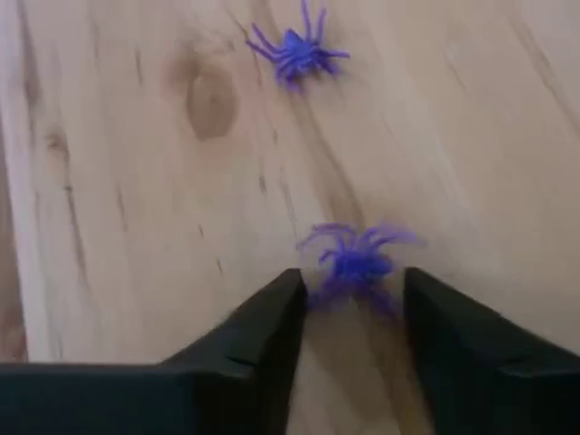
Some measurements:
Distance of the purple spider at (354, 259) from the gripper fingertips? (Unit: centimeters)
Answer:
1.1 centimeters
